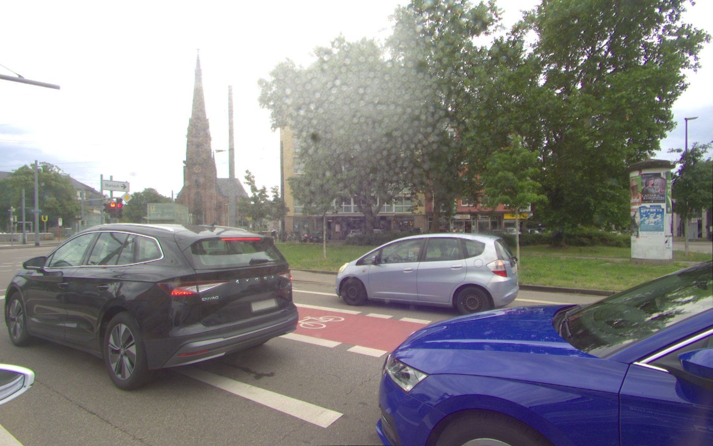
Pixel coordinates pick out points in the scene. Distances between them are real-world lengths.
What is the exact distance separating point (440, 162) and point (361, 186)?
715 cm

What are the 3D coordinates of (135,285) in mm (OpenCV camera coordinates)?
(-2136, 519, 3517)

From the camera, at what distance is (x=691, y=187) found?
19425mm

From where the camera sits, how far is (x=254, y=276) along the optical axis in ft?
12.7

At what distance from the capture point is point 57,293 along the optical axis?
4.17 meters

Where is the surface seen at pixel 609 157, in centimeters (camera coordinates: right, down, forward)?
(1439, -397, 2078)

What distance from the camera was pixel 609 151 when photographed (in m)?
21.0

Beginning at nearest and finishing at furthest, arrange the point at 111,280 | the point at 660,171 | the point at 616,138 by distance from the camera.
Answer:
the point at 111,280, the point at 660,171, the point at 616,138

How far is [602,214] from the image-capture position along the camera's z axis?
72.9 ft

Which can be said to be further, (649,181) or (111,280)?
(649,181)

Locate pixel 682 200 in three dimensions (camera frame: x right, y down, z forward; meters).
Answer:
(17.09, -1.50, 19.12)

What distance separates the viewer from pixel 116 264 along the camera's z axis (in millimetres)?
3893

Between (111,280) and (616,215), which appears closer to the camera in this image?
(111,280)

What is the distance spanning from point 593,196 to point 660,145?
18.6 feet

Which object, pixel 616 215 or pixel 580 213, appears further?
pixel 580 213

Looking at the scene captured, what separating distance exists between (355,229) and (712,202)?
125ft

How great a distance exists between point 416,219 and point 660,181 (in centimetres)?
3673

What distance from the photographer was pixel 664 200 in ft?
48.2

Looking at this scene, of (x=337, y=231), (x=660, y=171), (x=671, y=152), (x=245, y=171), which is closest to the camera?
(x=660, y=171)

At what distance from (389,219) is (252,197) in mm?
26497

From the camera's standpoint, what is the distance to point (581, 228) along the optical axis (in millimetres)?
27050

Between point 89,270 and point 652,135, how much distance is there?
28.9 meters

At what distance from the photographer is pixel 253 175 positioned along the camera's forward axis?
28477mm
